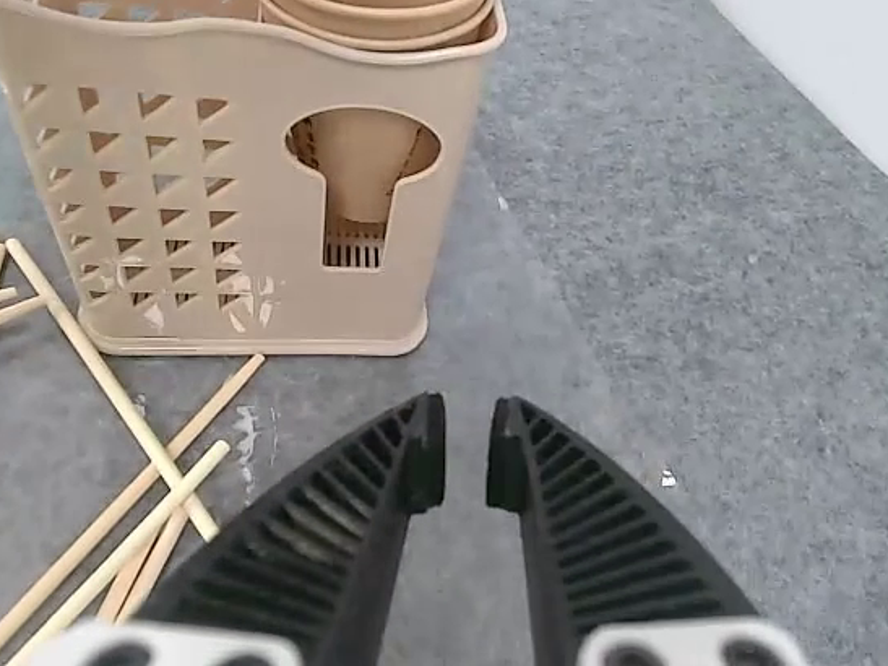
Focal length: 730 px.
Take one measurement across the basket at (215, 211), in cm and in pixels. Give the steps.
True span ≈ 13.8 cm
Opposite edges: (12, 120), (474, 120)
Span in pixels = 474 − 12 = 462 px
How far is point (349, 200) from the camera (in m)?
0.27
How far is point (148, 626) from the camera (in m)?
0.07
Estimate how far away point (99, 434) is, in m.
0.28
